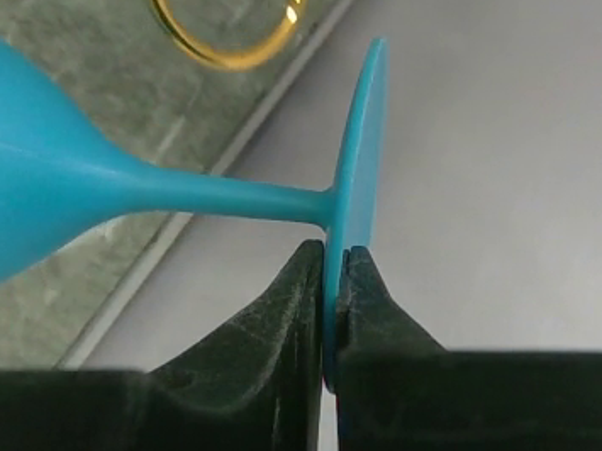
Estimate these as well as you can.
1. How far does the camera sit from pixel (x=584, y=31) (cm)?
About 44.7 centimeters.
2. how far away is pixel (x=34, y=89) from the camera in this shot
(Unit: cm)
About 14.7 centimeters.
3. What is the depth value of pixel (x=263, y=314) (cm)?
About 10.3 centimeters.
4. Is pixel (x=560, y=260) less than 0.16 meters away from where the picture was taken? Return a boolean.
False
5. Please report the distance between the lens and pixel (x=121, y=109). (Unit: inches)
About 18.3 inches.
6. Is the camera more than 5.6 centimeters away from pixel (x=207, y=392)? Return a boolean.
True
